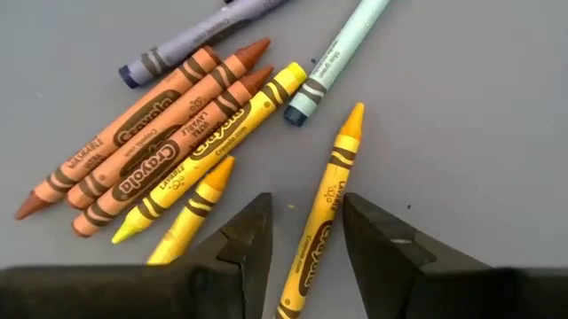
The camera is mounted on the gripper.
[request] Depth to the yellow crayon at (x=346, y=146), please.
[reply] roughly 10.3 cm
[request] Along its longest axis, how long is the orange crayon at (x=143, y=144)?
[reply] roughly 9.1 cm
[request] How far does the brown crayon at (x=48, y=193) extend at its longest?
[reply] roughly 9.1 cm
